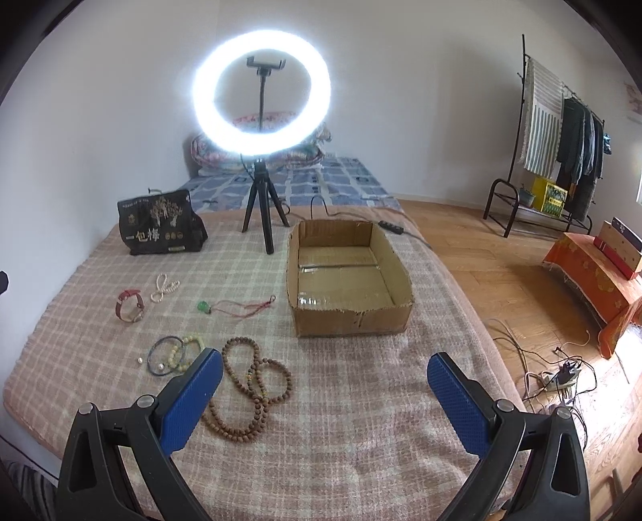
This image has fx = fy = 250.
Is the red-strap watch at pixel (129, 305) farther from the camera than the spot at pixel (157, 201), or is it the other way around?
That would be the spot at pixel (157, 201).
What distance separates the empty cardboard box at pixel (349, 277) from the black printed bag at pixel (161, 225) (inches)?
It's about 17.7 in.
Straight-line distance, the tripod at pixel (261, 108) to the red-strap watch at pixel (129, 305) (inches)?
I'd say 18.0 in.
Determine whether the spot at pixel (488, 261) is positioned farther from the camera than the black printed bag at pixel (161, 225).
yes
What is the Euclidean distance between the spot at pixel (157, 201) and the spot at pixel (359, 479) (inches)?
~24.4 in
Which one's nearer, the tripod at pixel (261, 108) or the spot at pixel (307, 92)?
The tripod at pixel (261, 108) is closest.
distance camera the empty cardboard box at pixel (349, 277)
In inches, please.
Somewhere near 17.6 in.
